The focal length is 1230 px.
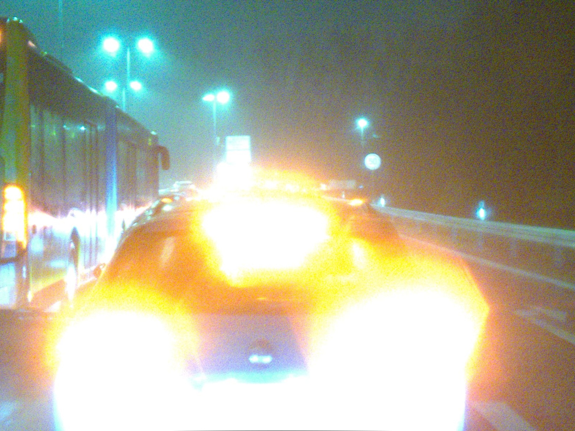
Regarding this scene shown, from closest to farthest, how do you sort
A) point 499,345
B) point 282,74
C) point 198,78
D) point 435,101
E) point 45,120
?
1. point 282,74
2. point 198,78
3. point 45,120
4. point 499,345
5. point 435,101

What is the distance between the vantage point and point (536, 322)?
47.1 feet

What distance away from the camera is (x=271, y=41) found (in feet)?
16.1

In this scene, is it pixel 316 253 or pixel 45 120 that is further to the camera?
pixel 45 120

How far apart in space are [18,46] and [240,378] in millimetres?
6808

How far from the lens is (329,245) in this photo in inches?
202

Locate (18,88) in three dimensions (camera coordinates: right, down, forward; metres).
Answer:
(-2.36, -1.11, 10.79)

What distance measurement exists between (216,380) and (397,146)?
56.5 meters

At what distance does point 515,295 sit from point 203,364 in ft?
45.7

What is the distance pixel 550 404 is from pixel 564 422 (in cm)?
62

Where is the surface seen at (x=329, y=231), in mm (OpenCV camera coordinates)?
(171, 66, 5060)

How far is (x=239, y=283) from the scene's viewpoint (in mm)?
4791

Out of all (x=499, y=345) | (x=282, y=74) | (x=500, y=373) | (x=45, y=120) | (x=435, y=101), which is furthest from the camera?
(x=435, y=101)

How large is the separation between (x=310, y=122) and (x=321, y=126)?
0.06m

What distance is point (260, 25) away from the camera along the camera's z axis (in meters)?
4.79

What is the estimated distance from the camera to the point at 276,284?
15.7 feet

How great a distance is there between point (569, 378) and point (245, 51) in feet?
21.0

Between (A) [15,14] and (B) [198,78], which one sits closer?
(B) [198,78]

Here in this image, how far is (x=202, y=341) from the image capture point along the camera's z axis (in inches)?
186

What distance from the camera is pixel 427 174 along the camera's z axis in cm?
7906

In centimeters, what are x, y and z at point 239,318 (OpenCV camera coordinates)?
(-19, 39, 475)

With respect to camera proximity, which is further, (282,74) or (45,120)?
(45,120)

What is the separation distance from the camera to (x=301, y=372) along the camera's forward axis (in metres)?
4.71
